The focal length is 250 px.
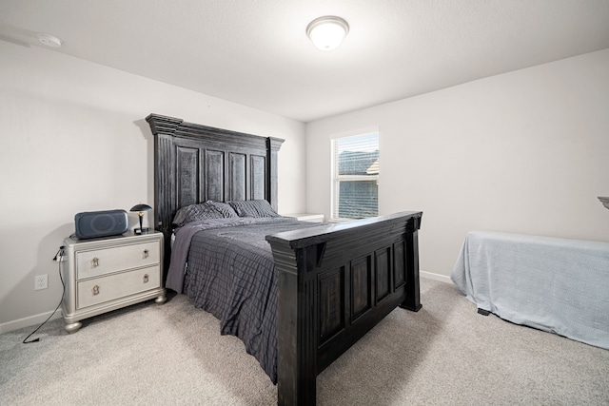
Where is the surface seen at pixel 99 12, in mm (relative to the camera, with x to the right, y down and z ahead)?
(-1460, -1355, 1779)

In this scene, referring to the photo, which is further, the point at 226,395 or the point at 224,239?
the point at 224,239

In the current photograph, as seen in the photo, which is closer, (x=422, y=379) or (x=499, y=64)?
(x=422, y=379)

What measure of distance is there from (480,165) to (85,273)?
13.2 ft

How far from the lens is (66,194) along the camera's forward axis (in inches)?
91.7

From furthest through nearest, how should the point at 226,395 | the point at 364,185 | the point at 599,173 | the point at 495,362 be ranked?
1. the point at 364,185
2. the point at 599,173
3. the point at 495,362
4. the point at 226,395

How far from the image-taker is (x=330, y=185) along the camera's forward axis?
4.38 m

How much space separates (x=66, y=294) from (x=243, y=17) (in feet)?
8.54

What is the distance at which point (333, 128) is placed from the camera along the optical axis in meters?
4.28

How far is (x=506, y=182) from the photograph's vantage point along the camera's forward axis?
8.89ft

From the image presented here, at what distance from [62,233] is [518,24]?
422cm

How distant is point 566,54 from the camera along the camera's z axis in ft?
7.60

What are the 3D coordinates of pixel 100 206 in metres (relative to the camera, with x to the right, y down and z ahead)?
(-2.05, 0.04, 2.51)

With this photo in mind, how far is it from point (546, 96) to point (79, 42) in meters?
4.34

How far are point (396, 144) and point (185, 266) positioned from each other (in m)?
3.05

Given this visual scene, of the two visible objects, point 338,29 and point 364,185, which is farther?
point 364,185

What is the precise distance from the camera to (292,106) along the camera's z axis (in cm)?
375

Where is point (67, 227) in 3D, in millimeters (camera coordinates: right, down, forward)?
(-2227, 232, 2344)

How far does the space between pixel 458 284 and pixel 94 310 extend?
347 cm

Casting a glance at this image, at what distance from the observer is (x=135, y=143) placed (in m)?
2.72

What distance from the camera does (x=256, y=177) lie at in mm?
3746

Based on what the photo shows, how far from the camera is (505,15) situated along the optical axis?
1802 mm

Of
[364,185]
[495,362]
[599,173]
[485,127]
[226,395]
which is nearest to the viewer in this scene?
[226,395]
